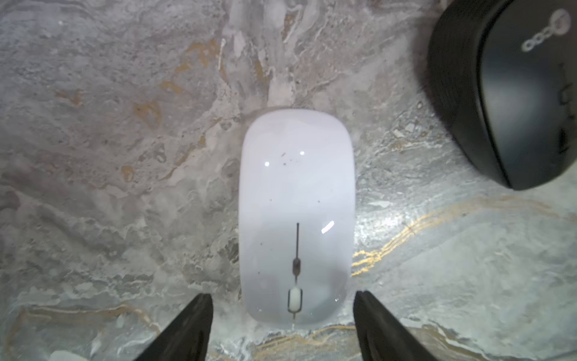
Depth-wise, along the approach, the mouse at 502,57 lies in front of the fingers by 3.0 centimetres.
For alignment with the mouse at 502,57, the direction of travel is right.
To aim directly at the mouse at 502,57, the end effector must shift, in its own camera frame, up.
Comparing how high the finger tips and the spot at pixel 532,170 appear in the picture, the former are lower.
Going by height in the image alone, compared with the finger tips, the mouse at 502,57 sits higher.
